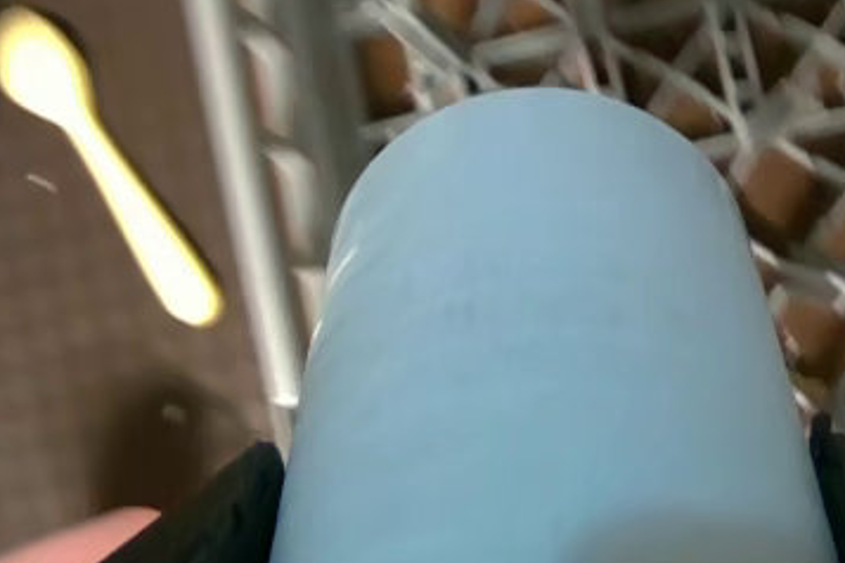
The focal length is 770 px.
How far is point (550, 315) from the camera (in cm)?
8.1
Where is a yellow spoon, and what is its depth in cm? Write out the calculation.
Location: (36, 62)
Edge pixels: (0, 17), (219, 311)
Span in pixels = √((219 − 0)² + (311 − 17)²) = 367 px
Real span ≈ 16.7 cm
Depth = focal length × real span / span in pixels = 770 × 16.7 / 367 = 35.0 cm
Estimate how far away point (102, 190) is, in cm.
33.4
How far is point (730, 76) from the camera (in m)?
0.286
